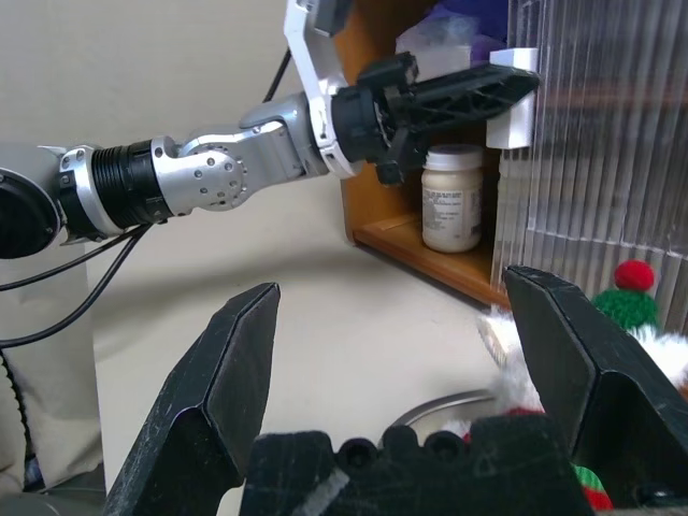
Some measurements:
The z-distance from the camera to the spot at pixel (328,246) is 48 centimeters.
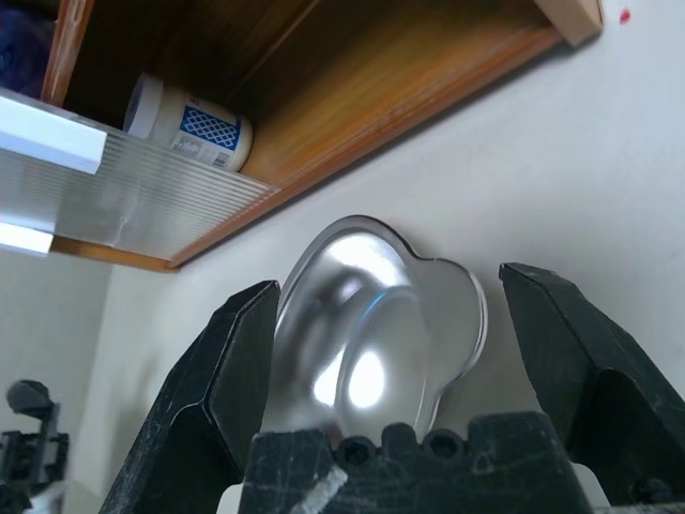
The z-distance from the camera to the spot at pixel (643,201) is 13 centimeters.
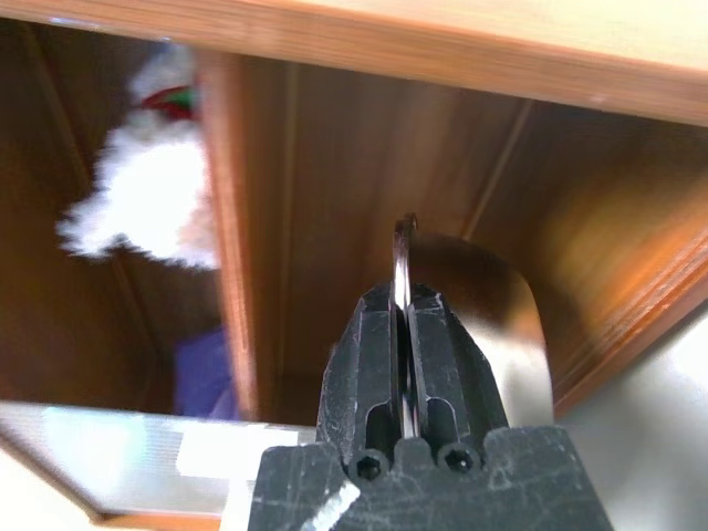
The z-distance from the camera to the spot at pixel (250,224) is 19 centimeters.
